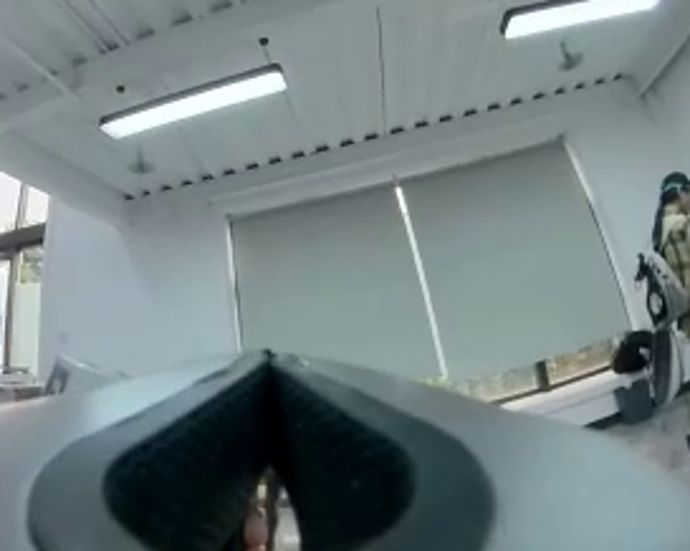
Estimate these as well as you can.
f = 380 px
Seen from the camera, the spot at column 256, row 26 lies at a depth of 157.1 centimetres.
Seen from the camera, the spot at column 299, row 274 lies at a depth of 361.5 centimetres.
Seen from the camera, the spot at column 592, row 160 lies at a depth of 332.6 centimetres.
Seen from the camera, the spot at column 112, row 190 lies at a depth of 333.1 centimetres.
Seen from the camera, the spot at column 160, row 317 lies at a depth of 356.7 centimetres.
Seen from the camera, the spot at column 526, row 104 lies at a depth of 327.7 centimetres.
